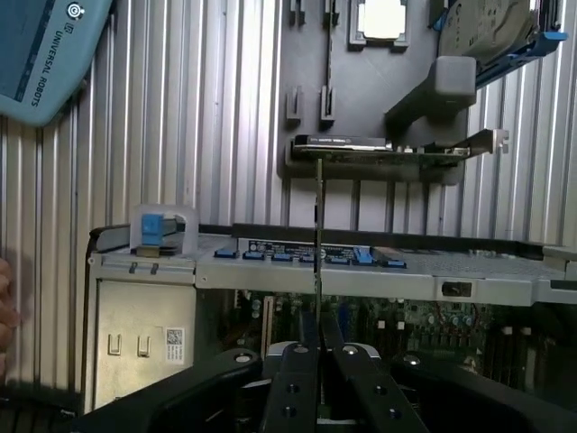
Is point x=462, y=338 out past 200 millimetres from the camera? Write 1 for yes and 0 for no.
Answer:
1
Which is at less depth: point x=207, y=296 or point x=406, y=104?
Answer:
point x=207, y=296
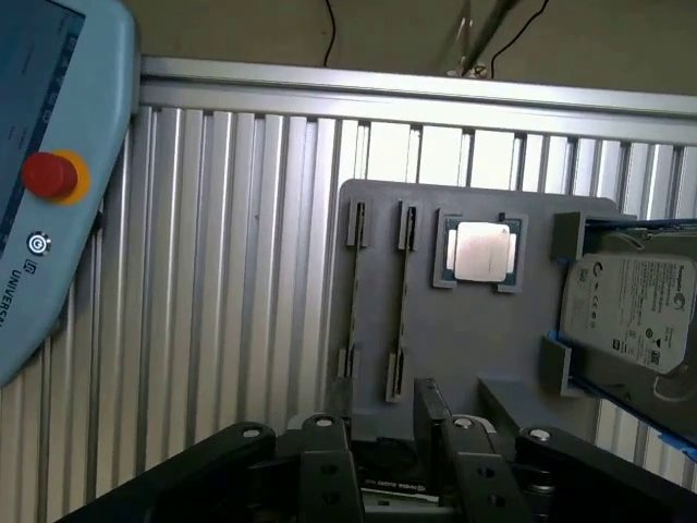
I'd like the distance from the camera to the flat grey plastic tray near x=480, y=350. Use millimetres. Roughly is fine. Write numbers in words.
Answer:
three hundred twenty-five millimetres
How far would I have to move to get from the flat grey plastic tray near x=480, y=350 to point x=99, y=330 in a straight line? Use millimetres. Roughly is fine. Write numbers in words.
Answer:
three hundred two millimetres
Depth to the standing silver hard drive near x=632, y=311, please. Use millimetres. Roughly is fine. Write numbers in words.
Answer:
two hundred thirty-nine millimetres
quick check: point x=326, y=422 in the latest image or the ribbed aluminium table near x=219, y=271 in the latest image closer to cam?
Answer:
point x=326, y=422 in the latest image
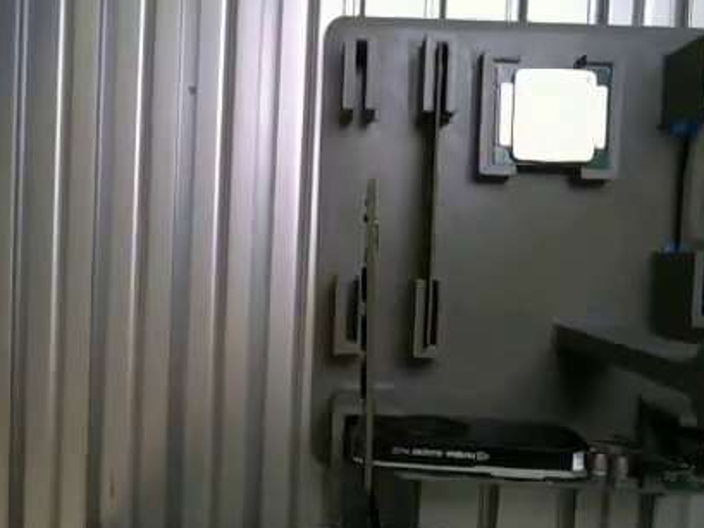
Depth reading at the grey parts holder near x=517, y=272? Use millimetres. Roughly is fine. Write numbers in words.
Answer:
three hundred twenty-nine millimetres
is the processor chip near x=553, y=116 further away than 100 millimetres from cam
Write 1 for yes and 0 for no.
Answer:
1
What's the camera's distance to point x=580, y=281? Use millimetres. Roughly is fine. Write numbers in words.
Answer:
three hundred thirty-one millimetres
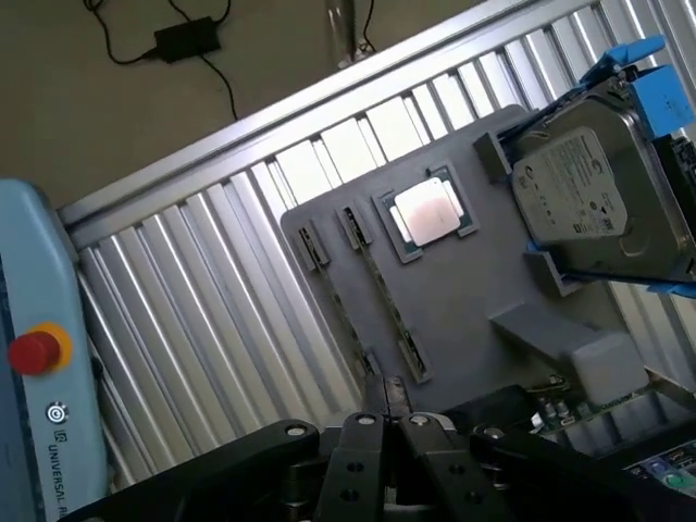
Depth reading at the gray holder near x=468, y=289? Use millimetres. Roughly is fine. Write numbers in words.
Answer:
three hundred thirty-two millimetres
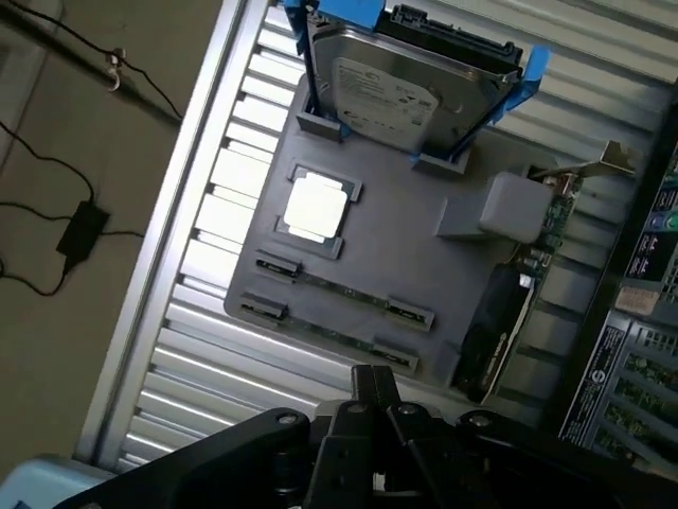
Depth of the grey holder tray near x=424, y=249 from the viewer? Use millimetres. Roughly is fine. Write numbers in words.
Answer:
three hundred thirty-two millimetres
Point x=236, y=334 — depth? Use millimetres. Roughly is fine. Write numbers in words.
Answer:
three hundred forty-nine millimetres
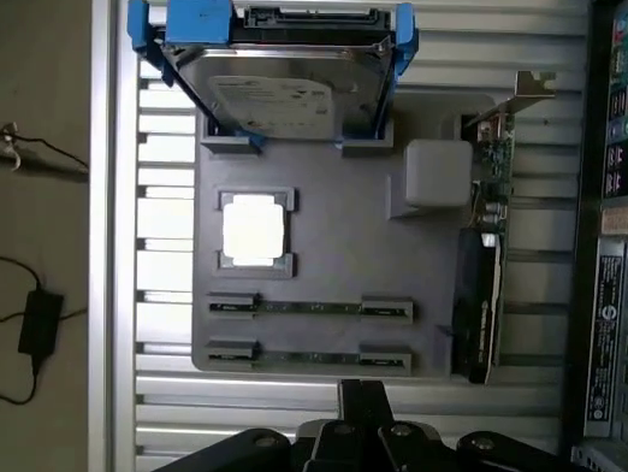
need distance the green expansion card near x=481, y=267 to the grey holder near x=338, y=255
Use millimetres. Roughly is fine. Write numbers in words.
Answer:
one hundred nine millimetres
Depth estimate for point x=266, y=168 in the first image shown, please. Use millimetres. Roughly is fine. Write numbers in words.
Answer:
three hundred ninety-eight millimetres
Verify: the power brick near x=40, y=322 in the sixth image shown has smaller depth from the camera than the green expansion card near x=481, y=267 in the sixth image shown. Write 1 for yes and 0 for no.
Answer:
0
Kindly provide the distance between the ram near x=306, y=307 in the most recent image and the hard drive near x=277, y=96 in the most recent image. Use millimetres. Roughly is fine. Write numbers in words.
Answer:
one hundred fifty-five millimetres
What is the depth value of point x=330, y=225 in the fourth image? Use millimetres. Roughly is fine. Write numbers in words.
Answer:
three hundred thirty-four millimetres
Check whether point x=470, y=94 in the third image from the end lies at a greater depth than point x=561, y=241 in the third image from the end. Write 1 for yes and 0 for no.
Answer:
1
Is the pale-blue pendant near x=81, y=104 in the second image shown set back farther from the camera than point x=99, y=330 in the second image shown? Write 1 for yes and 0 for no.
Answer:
0
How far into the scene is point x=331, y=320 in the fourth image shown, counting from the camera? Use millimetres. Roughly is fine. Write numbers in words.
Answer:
three hundred forty-one millimetres
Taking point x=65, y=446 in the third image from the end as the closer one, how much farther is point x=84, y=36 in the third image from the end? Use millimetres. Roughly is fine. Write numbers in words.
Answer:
nine hundred four millimetres
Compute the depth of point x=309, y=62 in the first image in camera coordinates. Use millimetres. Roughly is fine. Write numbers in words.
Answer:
three hundred eighty-six millimetres
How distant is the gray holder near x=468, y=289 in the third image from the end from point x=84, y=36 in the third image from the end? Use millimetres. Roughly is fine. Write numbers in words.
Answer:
one thousand four hundred four millimetres
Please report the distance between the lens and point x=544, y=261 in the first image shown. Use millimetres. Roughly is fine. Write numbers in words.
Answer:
three hundred forty-one millimetres
